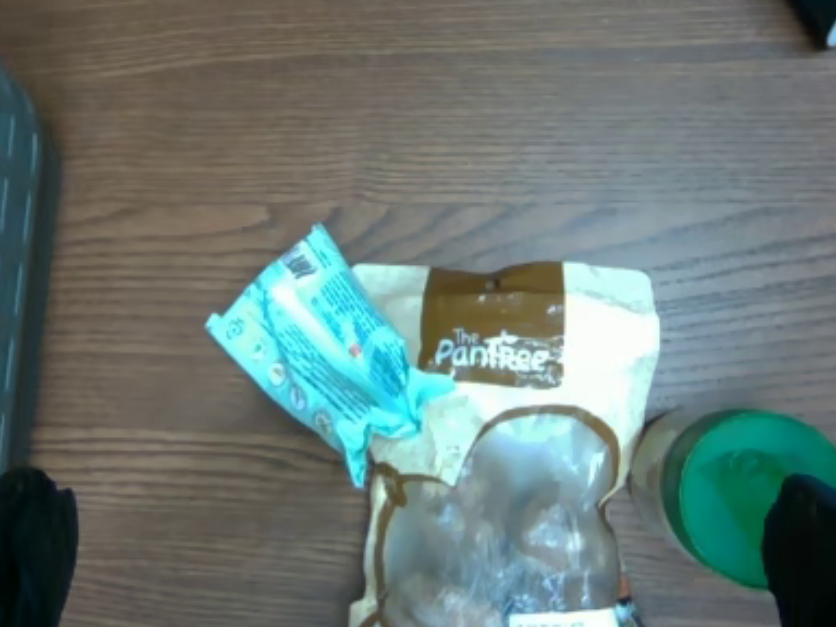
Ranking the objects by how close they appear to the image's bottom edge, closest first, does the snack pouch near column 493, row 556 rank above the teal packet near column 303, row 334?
Yes.

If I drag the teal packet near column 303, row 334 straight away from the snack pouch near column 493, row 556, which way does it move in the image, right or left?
Left.

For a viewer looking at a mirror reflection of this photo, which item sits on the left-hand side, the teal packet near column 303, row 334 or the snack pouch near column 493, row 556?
The snack pouch.

